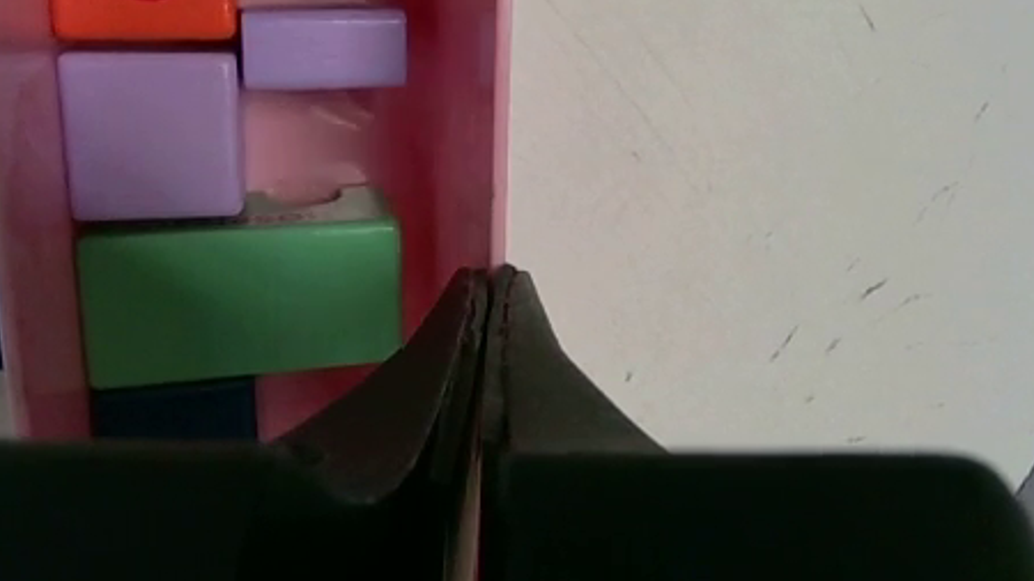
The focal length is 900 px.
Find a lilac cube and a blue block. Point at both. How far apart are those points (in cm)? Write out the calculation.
Lilac cube: at (155, 143), depth ≈ 15.0 cm
Blue block: at (191, 409), depth ≈ 16.6 cm
Difference in the image plane ≈ 4.8 cm
Depth difference = 16.6 - 15.0 = 1.6 cm
Distance = √(difference in the image plane² + depth difference²) = √(4.8² + 1.6²) = 5.1 cm
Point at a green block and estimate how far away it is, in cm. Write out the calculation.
Position in the image: (272, 292)
Edges: (80, 302), (398, 272)
Apparent span = √((398 - 80)² + (302 - 272)²) = 319 px
Real span ≈ 5.4 cm
Depth = focal length × real span / apparent span = 900 × 5.4 / 319 = 15.2 cm
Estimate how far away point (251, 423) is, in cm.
17.3
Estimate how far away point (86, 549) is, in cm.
3.2
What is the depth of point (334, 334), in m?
0.168
